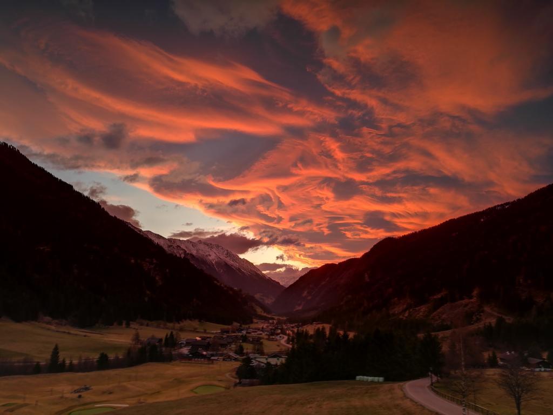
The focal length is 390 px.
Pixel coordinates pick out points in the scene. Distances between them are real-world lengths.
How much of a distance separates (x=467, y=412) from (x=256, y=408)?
1332 inches

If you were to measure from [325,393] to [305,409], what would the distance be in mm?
13078

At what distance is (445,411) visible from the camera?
2106 inches

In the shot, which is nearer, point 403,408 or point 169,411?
point 403,408

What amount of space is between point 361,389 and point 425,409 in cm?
2079

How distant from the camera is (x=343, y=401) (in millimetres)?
65188

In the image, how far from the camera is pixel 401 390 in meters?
68.7

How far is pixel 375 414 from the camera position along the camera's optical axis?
2159 inches

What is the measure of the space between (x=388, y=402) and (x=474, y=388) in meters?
16.6

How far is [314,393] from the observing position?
76500 millimetres

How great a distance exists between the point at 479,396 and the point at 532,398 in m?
7.64

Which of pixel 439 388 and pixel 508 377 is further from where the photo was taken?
pixel 439 388

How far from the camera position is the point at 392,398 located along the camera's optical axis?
6256 centimetres

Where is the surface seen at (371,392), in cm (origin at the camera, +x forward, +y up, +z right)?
(7050, -3361, 1737)

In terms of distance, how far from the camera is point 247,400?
75.1m

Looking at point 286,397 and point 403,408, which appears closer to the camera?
point 403,408

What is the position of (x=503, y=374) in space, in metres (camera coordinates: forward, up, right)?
(60.41, -26.01, 35.37)

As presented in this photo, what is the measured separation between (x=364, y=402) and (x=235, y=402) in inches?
1000

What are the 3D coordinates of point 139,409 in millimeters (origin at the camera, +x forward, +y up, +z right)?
(77875, -40600, -27556)

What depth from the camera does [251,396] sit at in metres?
77.9

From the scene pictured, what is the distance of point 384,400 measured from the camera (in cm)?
6216
